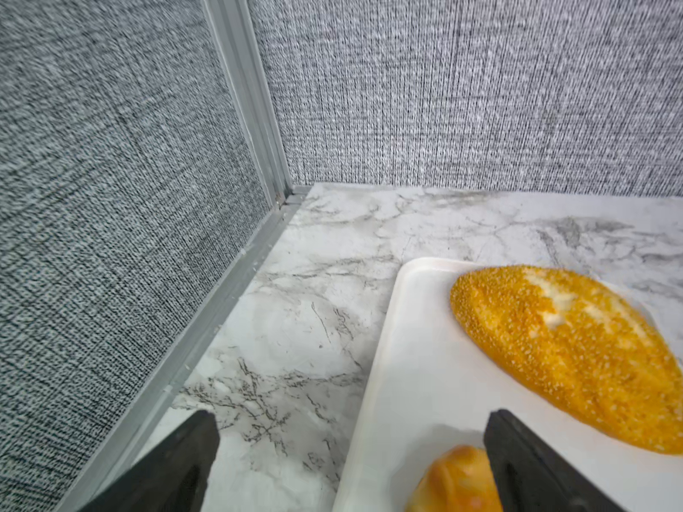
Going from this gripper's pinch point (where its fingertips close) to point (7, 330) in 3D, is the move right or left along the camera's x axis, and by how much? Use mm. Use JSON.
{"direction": "left", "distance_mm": 251}

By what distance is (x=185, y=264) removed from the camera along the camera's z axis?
0.356 meters

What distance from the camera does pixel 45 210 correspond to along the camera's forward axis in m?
0.233

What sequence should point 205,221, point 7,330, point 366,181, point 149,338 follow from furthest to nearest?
point 366,181, point 205,221, point 149,338, point 7,330

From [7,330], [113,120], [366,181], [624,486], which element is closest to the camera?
[624,486]

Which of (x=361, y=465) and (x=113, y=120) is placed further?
(x=113, y=120)

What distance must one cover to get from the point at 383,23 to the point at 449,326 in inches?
13.84

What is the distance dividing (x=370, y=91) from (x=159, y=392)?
1.426ft

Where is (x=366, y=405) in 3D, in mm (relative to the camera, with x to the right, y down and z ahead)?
(19, 108, 219)

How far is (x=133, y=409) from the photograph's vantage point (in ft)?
0.968

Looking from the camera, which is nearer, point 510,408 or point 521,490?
point 521,490

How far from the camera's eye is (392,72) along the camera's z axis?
0.390 metres

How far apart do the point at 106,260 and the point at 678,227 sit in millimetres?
605

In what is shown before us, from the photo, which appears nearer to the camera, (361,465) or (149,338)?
(361,465)

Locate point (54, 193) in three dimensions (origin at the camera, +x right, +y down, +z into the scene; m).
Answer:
(-0.233, -0.048, 0.237)

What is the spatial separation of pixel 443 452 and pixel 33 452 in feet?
1.069

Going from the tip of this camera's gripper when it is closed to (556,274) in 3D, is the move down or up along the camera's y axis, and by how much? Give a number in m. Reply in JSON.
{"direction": "up", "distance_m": 0.038}

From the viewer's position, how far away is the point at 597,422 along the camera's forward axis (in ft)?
0.600

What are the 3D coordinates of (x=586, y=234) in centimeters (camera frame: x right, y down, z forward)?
(28.4, -2.3, 32.8)

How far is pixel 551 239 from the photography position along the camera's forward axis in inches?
12.97

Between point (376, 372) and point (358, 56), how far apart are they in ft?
1.229

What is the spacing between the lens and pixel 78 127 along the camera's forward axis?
0.817 ft

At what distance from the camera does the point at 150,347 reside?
1.058 ft

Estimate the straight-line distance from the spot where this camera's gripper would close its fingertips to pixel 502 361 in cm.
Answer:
17.7

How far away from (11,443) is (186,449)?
0.889 ft

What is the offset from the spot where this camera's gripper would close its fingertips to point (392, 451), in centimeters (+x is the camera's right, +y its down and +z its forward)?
(3.5, 7.8, 10.7)

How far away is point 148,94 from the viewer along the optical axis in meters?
0.302
